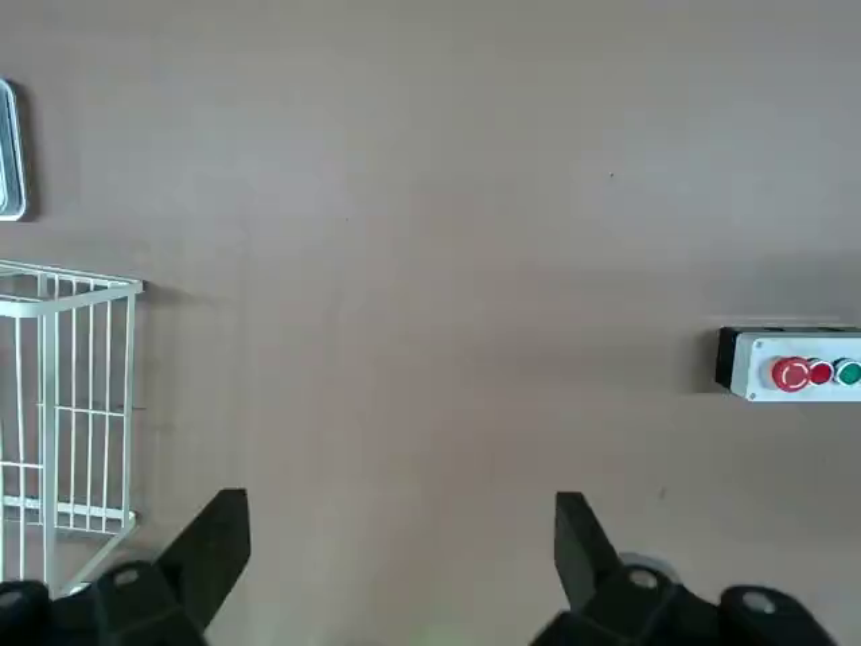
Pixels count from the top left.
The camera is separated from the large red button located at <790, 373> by 56 centimetres.
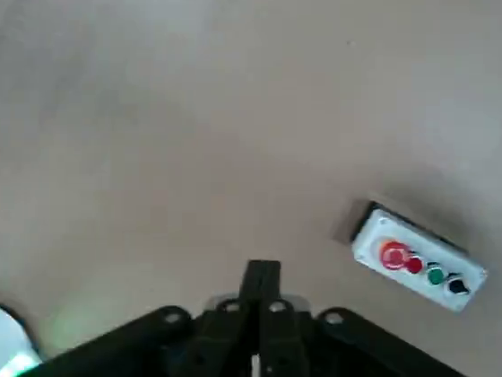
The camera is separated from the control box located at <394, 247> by 45 centimetres.
